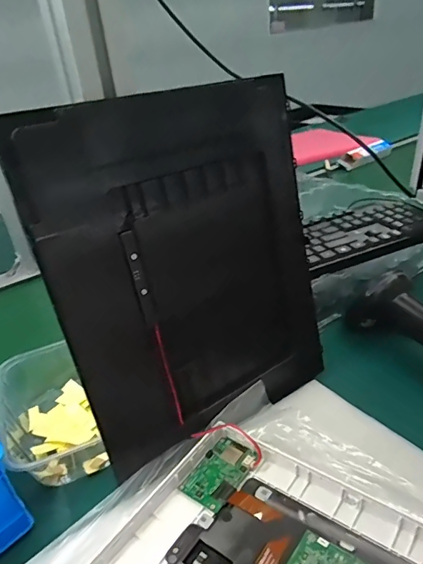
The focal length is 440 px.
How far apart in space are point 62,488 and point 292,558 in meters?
0.21

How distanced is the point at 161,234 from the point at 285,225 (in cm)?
13.2

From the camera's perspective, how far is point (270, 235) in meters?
0.40

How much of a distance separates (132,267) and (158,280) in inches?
0.91

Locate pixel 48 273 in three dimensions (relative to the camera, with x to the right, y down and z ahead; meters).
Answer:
(-0.108, -0.005, 0.296)

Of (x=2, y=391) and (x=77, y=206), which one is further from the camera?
(x=2, y=391)

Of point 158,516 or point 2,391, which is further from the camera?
point 2,391

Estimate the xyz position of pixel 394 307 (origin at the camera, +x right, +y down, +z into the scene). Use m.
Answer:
(0.203, 0.029, 0.487)

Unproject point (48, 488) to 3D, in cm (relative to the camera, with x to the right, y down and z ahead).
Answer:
(-14.3, 18.1, 38.1)

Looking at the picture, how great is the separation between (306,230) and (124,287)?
1.146ft

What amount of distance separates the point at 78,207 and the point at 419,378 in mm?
365

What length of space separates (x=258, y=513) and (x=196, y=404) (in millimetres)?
102

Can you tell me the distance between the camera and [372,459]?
0.35 meters

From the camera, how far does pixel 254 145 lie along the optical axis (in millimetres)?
386

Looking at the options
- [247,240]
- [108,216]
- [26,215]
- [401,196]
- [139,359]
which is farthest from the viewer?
[401,196]

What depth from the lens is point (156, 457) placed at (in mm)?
363

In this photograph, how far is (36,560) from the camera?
12.21 inches

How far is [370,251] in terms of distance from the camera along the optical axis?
0.56 metres

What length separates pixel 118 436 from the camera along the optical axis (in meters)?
0.34

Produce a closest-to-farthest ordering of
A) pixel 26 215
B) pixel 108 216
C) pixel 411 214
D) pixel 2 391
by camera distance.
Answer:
pixel 26 215 → pixel 108 216 → pixel 2 391 → pixel 411 214

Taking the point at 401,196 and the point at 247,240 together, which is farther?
the point at 401,196

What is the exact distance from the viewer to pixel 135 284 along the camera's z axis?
0.33 meters

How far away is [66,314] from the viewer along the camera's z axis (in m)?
0.31
